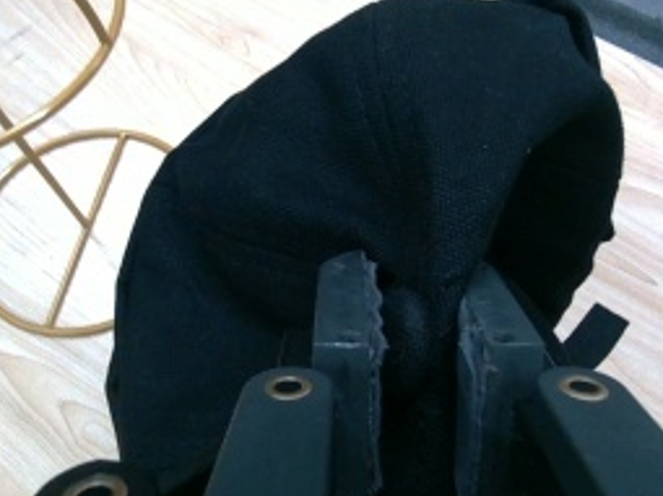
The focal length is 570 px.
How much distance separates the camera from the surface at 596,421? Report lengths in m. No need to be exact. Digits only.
0.06
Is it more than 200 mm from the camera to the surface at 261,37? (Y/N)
Y.
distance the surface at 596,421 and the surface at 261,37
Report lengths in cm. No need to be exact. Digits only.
46
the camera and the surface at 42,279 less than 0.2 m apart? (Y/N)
N.
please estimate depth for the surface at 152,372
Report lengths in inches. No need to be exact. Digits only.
6
